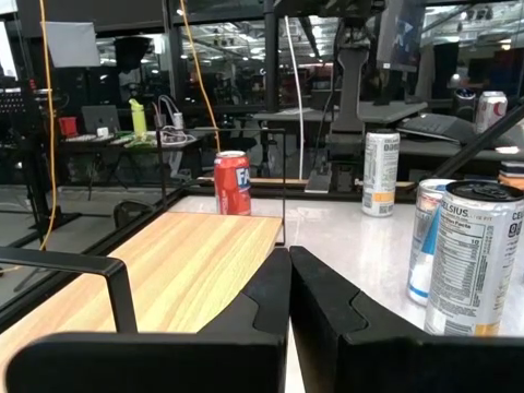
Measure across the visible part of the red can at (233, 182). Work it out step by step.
True size ~ 6.2 cm
Opposite edges: (215, 183), (249, 182)
Size in pixels = sqrt((249 - 215)**2 + (183 - 182)**2) = 34 px
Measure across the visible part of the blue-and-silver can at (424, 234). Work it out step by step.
True size ~ 13.4 cm
Opposite edges: (411, 296), (436, 179)
Size in pixels = sqrt((436 - 411)**2 + (296 - 179)**2) = 120 px
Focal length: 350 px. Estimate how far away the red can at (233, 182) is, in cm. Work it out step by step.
Distance from the camera = focal length * true size / size in pixels = 350 * 6.2 / 34 = 63.8 cm
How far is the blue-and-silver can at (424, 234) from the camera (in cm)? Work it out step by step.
Distance from the camera = focal length * true size / size in pixels = 350 * 13.4 / 120 = 39.1 cm
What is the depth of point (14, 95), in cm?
206.0
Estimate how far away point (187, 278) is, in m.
0.38
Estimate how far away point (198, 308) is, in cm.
32.9
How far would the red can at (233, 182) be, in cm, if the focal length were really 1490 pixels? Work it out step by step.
Distance from the camera = focal length * true size / size in pixels = 1490 * 6.2 / 34 = 271.7 cm
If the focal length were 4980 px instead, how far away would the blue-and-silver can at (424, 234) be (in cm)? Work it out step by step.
Distance from the camera = focal length * true size / size in pixels = 4980 * 13.4 / 120 = 556.1 cm
